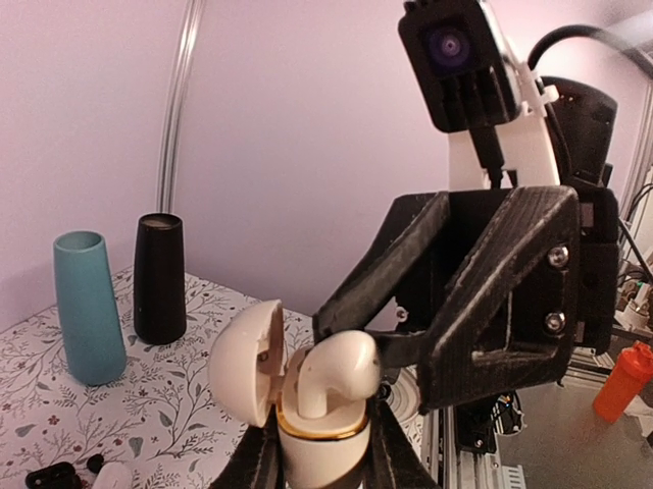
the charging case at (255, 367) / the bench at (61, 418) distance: 18.8 inches
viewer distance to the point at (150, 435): 14.4 inches
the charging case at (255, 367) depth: 2.6 inches
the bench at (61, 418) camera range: 13.0 inches
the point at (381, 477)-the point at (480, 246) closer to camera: The point at (381, 477)
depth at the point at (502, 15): 20.2 inches
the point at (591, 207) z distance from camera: 4.0 inches
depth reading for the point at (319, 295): 30.5 inches
